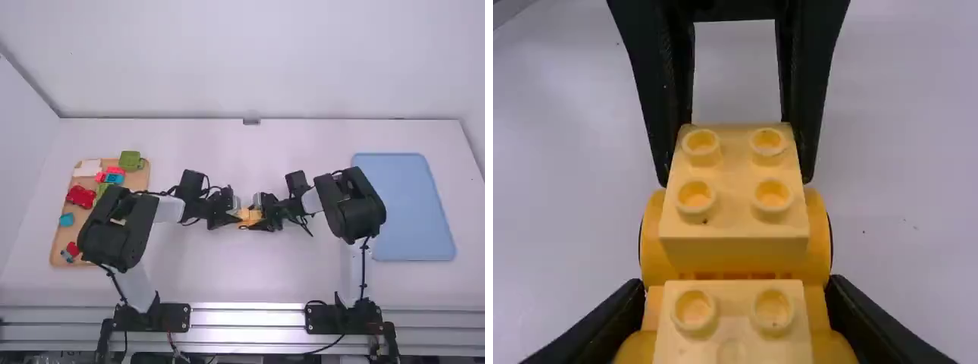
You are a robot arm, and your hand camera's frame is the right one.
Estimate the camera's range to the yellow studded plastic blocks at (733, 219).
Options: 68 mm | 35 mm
68 mm
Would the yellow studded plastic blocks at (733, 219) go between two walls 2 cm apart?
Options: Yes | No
No
